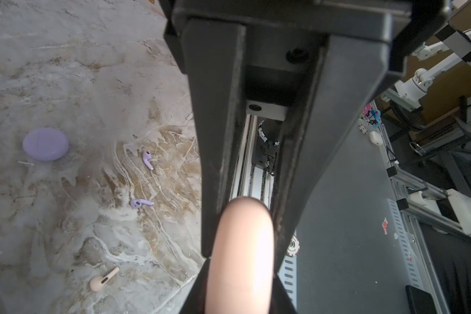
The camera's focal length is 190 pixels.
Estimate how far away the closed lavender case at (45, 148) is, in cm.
28.2
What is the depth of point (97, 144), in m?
0.319
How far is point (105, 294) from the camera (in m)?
0.242
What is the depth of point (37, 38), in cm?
36.2
